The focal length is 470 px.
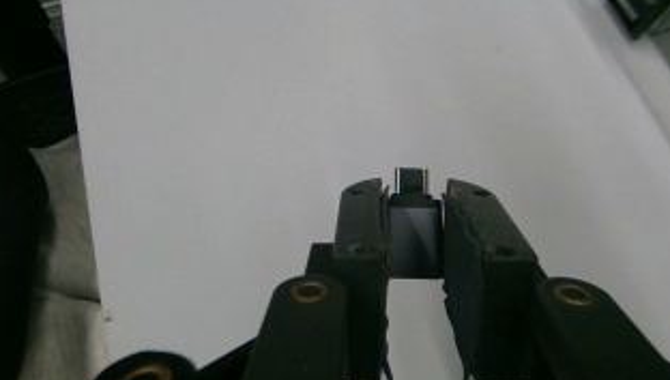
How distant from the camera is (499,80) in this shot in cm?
18.5

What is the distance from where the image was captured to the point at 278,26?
0.204 metres

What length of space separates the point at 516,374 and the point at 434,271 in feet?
0.095

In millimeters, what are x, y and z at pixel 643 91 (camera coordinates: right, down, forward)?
(124, -40, 177)

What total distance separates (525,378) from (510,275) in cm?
1.6

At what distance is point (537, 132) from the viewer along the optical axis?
17.5cm

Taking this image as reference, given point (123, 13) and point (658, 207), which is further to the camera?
point (123, 13)

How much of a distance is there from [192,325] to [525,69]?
0.160m

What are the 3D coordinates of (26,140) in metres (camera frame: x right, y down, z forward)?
(-0.253, -0.041, 0.400)

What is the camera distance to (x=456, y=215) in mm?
88

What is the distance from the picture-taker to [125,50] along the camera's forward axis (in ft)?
0.676

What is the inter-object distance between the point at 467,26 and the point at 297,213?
0.108 m

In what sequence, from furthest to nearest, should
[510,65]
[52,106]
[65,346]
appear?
[52,106] > [65,346] > [510,65]

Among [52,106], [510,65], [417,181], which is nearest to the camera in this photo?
[417,181]

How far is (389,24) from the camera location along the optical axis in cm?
19.9

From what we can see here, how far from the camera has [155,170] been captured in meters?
0.185

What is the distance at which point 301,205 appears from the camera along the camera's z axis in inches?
6.85

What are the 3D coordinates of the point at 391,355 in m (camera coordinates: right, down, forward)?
(0.019, 0.054, 0.152)

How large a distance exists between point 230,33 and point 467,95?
10.5 centimetres

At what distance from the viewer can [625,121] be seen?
0.173 m

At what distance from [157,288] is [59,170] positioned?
16.7 cm
